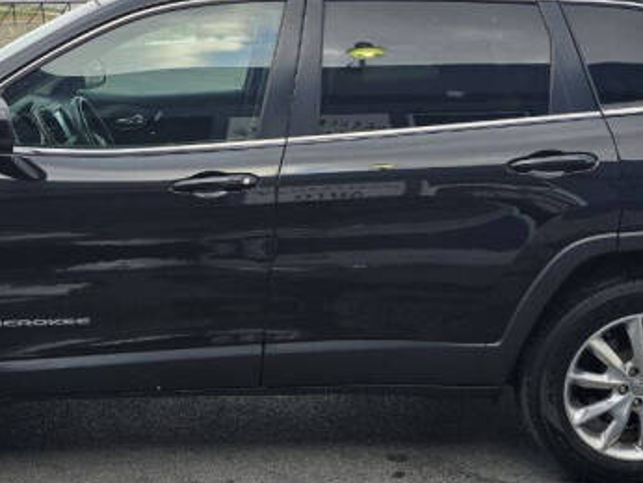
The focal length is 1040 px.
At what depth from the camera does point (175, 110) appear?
3701mm

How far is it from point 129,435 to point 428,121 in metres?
1.76

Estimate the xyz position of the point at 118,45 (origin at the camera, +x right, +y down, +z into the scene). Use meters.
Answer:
(-0.71, -0.69, 3.64)

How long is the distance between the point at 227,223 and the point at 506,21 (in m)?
1.20

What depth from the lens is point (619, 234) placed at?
363 centimetres

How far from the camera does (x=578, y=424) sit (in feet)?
12.3

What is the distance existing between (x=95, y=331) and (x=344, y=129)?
3.61 ft

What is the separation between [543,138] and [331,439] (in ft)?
4.87

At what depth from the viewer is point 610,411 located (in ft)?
12.3

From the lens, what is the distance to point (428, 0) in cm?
368

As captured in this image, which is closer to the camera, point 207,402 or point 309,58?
point 309,58

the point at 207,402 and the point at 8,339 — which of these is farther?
the point at 207,402

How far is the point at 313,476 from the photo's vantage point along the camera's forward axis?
386 cm

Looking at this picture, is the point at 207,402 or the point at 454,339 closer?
the point at 454,339

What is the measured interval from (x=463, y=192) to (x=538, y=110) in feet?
1.30

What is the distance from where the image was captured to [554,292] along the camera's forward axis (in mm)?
3674

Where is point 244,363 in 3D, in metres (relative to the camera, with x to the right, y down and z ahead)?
(-0.27, 0.42, 3.61)

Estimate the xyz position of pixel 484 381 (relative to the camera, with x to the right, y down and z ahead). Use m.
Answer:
(0.58, 0.50, 3.75)

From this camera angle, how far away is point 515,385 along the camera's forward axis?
388 centimetres

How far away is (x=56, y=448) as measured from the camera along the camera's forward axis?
4.05 m

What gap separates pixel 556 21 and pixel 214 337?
1.62m
